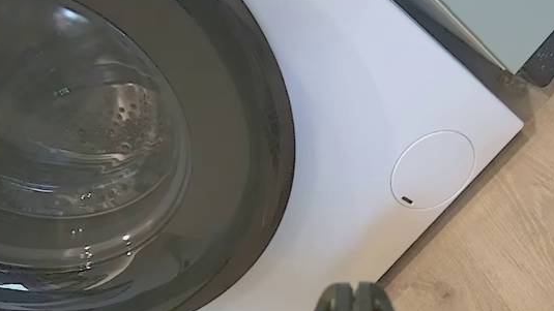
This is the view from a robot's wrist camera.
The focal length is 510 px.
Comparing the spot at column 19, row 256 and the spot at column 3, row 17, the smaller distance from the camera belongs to the spot at column 3, row 17.
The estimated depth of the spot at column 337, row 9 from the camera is 48.9 centimetres.
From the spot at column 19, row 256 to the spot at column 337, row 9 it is 42.2 centimetres.
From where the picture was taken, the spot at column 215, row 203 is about 54.9 centimetres away.
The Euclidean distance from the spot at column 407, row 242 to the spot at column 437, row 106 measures 20.1 centimetres.
